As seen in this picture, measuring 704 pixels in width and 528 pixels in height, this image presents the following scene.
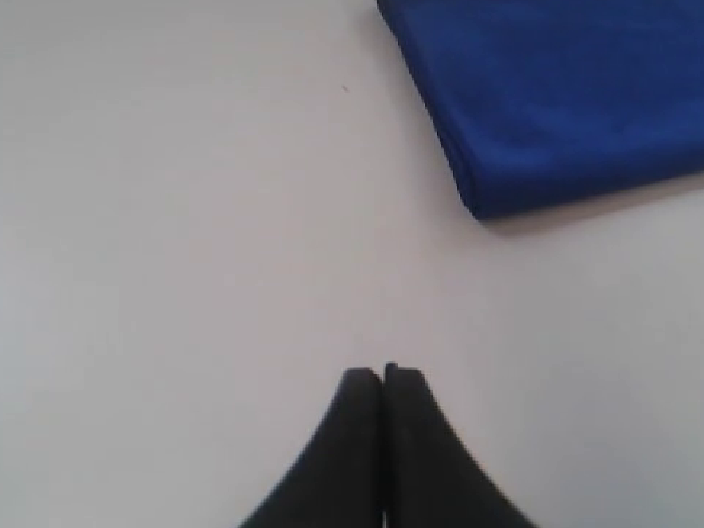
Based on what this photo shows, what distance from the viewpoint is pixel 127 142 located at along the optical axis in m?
0.40

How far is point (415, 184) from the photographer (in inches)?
15.23

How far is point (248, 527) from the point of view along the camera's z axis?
0.07m

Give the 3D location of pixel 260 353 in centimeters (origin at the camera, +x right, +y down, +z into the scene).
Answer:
(-4.3, 4.2, 33.9)

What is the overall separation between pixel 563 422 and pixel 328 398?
105 mm

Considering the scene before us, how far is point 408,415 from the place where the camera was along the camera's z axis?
9.8cm

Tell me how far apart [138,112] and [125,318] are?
0.435ft

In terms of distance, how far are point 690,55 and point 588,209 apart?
0.400 feet

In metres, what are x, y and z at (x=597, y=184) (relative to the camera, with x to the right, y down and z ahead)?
(0.128, -0.041, 0.368)

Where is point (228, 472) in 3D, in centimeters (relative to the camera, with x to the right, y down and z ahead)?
(-5.2, 8.8, 31.2)

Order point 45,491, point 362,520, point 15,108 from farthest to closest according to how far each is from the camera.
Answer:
point 15,108
point 45,491
point 362,520

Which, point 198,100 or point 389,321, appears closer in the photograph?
point 389,321

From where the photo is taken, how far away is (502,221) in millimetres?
374

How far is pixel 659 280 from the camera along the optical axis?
1.167 feet

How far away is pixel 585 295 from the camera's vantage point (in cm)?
35.2

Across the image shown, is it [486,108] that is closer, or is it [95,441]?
[95,441]

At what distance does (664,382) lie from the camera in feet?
1.08

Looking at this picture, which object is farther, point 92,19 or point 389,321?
point 92,19

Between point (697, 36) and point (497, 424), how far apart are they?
0.882 ft

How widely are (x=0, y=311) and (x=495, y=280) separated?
0.24 metres

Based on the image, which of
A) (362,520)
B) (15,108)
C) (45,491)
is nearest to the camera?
(362,520)

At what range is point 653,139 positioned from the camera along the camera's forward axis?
14.76 inches

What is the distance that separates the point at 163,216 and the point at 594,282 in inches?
8.82
